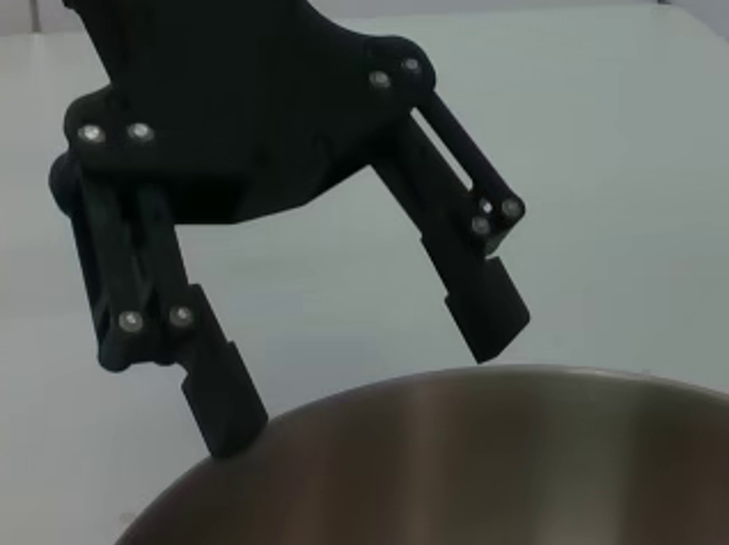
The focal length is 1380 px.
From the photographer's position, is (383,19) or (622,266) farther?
(383,19)

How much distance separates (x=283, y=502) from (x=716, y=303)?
0.29 metres

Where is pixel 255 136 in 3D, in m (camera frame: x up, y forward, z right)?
(0.031, 0.313, -0.024)

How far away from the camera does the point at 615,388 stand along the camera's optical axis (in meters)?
0.39

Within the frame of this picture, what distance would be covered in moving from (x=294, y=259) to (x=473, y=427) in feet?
0.77

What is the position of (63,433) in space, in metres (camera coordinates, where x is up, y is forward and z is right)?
(-0.057, 0.502, -0.106)

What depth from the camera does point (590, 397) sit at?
394mm

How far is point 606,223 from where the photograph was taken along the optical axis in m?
0.65

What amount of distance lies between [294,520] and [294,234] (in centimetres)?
28.0

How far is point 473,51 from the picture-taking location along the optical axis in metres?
0.84

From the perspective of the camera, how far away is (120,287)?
0.977ft

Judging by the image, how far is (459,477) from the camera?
1.279ft

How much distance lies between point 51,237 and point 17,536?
0.20 meters

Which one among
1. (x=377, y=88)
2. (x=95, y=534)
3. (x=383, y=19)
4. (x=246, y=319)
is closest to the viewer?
(x=377, y=88)

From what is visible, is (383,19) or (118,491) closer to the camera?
(118,491)

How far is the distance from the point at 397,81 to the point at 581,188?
35.9 centimetres

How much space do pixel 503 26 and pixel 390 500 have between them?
54.3 centimetres

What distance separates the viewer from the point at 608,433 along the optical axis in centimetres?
39.3

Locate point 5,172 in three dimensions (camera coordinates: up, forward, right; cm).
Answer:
(4.8, 67.3, -16.9)

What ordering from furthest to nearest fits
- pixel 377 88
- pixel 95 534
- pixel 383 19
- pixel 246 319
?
pixel 383 19 > pixel 246 319 > pixel 95 534 > pixel 377 88

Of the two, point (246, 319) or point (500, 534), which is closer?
point (500, 534)

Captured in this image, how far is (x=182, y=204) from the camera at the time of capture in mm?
315

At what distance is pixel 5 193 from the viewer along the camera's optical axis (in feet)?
2.16
